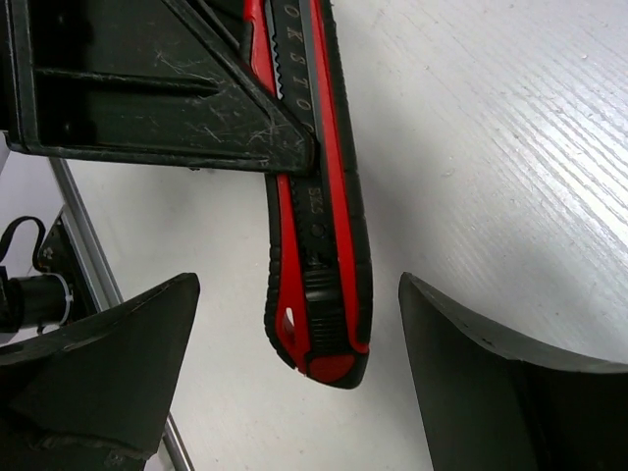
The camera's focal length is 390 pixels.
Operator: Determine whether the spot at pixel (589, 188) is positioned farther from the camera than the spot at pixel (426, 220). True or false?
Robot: false
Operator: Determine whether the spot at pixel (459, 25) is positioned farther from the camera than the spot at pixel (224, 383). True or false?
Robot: false
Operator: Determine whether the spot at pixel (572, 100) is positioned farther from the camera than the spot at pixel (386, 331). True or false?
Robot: false
